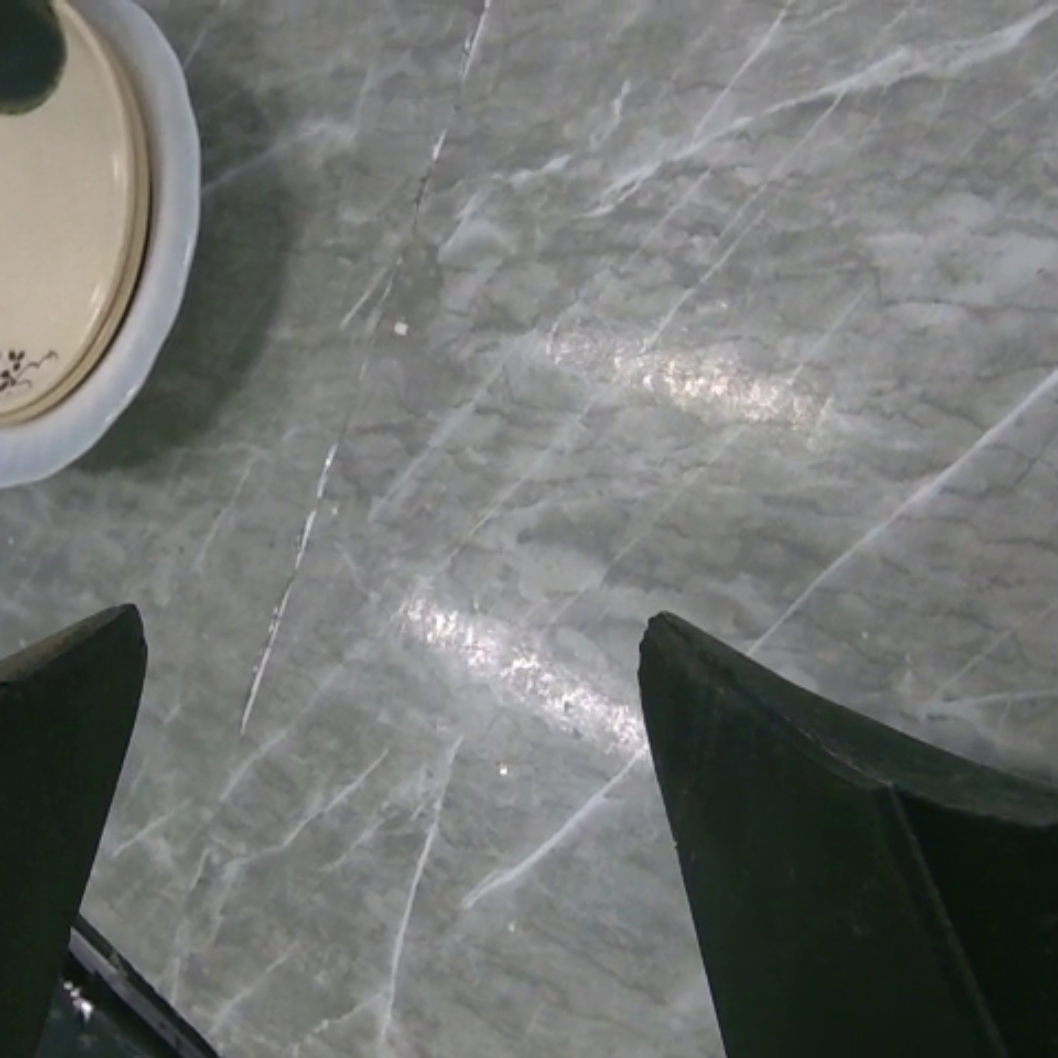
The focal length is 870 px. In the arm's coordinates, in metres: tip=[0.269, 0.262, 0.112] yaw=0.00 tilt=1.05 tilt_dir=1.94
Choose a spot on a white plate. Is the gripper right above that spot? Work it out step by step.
White plate: pixel (148, 309)
Spot straight below the gripper: (601, 614)
Offset right in the image ≈ -0.136 m
Offset up in the image ≈ 0.097 m
Image right, in the arm's axes = (cos(yaw), sin(yaw)) = (cos(0.00), sin(0.00)) = (1.000, 0.000)
Image up, in the arm's axes = (-sin(yaw), cos(yaw)) = (0.000, 1.000)
Move = offset right * image right + offset up * image up = -0.136 * (1.000, 0.000) + 0.097 * (0.000, 1.000) = (-0.136, 0.097) m
New position = tip + move = (0.269, 0.262) + (-0.136, 0.097) = (0.133, 0.359) m
Length of the move = sqrt((-0.136)^2 + 0.097^2) = 0.167 m
Lined up (within 0.02 m)? 0.167 >= 0.02, so no
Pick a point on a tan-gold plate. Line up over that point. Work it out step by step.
Tan-gold plate: pixel (3, 210)
Spot straight below the gripper: (601, 614)
Offset right in the image ≈ -0.214 m
Offset up in the image ≈ 0.148 m
Image right, in the arm's axes = (cos(yaw), sin(yaw)) = (cos(0.00), sin(0.00)) = (1.000, 0.000)
Image up, in the arm's axes = (-sin(yaw), cos(yaw)) = (0.000, 1.000)
Move = offset right * image right + offset up * image up = -0.214 * (1.000, 0.000) + 0.148 * (0.000, 1.000) = (-0.214, 0.148) m
New position = tip + move = (0.269, 0.262) + (-0.214, 0.148) = (0.055, 0.410) m
Length of the move = sqrt((-0.214)^2 + 0.148^2) = 0.260 m
Lined up already (within 0.02 m)? 0.260 >= 0.02, so no
